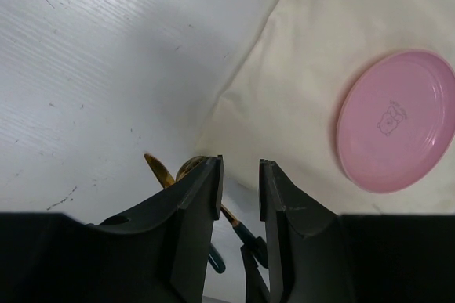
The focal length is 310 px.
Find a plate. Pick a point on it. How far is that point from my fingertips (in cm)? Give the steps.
Where the fingertips would meet: at (238, 165), depth ≈ 14.9 cm
Plate: at (398, 122), depth ≈ 42.9 cm
Ahead = object depth - fingertip depth = 42.9 - 14.9 = 28.0 cm
Right of the fingertips ≈ 21.2 cm
Down from the fingertips ≈ -2.9 cm
Distance = √(ahead² + right² + down²) = √(28.0² + 21.2² + (-2.9)²) = 35.2 cm
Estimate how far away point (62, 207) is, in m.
0.33
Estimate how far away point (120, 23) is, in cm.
28.9
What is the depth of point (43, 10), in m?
0.27
